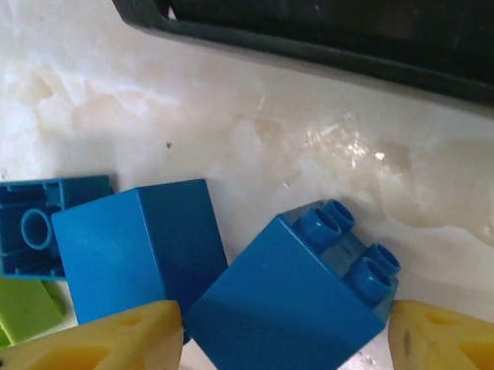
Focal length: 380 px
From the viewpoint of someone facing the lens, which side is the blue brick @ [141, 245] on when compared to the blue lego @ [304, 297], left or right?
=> right
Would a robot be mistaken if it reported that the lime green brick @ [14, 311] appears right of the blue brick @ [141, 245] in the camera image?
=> yes
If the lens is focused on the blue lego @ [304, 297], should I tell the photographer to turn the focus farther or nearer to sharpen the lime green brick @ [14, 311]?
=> farther
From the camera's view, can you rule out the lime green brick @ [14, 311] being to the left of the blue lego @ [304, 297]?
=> no
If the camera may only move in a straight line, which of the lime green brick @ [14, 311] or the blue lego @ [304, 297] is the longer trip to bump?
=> the lime green brick
